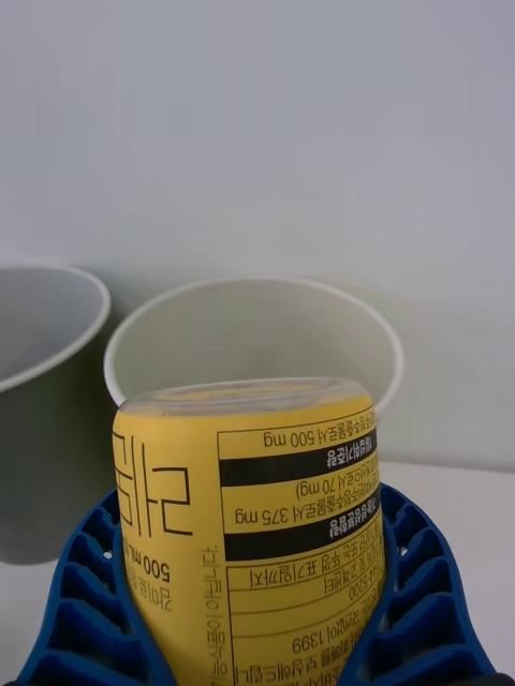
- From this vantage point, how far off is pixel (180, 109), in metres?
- 0.316 m
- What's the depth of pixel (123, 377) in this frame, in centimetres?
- 29.8 cm
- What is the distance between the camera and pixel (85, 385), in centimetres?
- 32.3 cm
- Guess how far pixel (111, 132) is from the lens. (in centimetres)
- 33.0 cm
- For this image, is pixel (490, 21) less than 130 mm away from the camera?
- no
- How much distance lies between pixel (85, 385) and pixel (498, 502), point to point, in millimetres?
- 443 mm
